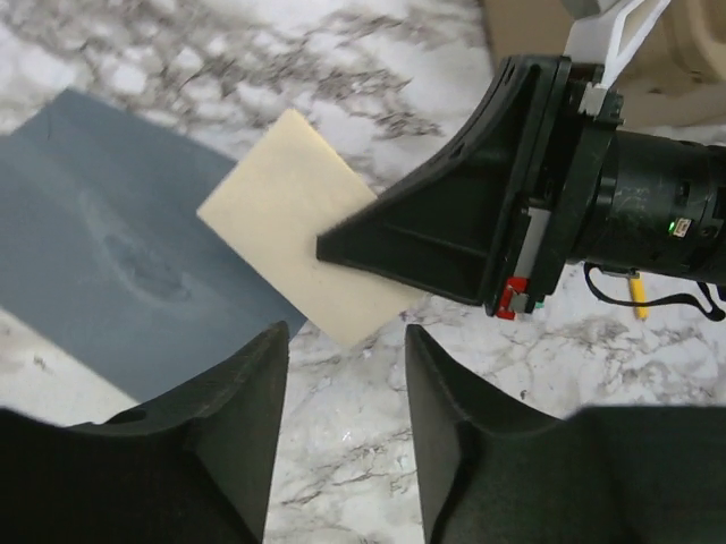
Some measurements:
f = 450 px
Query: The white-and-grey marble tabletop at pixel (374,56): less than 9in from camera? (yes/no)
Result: no
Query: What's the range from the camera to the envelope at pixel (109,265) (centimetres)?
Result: 28.7cm or so.
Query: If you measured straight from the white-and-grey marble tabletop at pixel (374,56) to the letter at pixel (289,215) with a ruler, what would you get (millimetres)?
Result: Roughly 243mm.
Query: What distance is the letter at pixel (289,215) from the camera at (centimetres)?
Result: About 21.2cm.
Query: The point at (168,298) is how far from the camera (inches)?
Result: 11.8in, roughly.
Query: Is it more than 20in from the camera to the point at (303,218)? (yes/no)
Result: no
